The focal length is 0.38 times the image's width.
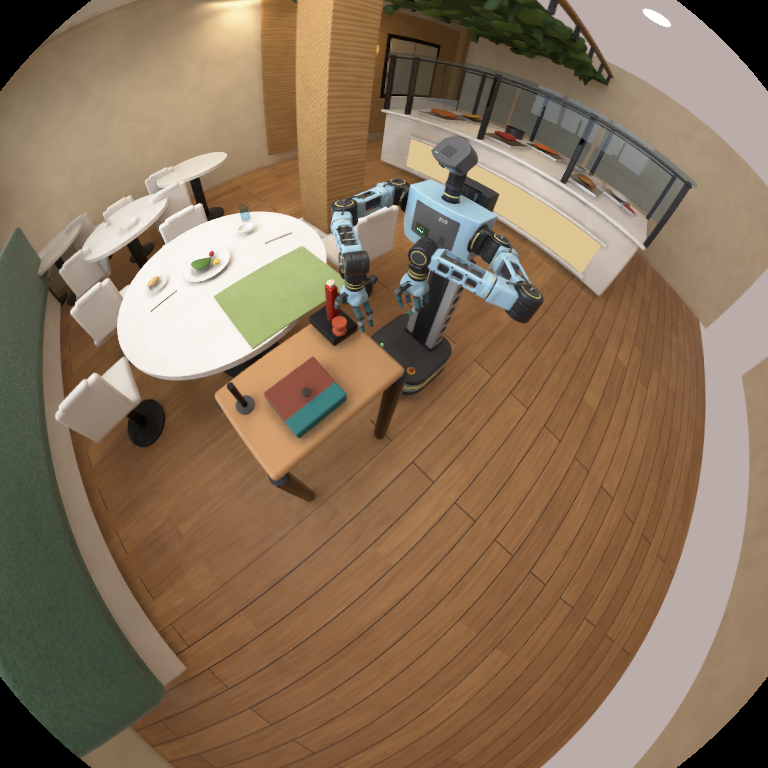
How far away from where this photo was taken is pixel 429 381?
1.842 meters

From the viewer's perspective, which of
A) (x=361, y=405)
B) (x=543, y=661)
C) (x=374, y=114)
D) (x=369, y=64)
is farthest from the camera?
(x=374, y=114)

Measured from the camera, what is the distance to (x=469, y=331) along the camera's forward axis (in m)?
2.198

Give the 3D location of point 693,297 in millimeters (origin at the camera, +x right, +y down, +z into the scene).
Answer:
(6182, -1728, 3235)

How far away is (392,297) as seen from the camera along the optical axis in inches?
89.41

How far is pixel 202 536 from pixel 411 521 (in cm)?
125.4

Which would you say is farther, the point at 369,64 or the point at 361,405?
the point at 369,64

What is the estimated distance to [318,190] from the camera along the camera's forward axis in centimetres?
213.6

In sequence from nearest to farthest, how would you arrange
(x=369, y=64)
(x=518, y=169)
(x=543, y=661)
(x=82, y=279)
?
(x=543, y=661), (x=369, y=64), (x=82, y=279), (x=518, y=169)

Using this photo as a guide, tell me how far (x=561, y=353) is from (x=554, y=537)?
1534mm

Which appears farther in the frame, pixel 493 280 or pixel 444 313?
pixel 444 313

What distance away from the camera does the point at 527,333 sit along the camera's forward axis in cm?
227.5

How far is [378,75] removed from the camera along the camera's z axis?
299.6 centimetres

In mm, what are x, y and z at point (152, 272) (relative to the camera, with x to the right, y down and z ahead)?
(-1370, -660, 1250)

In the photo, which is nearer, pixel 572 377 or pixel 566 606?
pixel 566 606

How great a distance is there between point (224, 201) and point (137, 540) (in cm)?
381.5

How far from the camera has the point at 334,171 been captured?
195.7cm

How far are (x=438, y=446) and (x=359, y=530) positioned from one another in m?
0.696

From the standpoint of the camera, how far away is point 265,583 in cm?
126.6

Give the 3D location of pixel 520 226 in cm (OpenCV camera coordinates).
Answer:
(163.8, -189.0, 287.5)

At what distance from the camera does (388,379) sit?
3.342ft

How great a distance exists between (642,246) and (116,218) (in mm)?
5088

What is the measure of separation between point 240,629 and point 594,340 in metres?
3.701
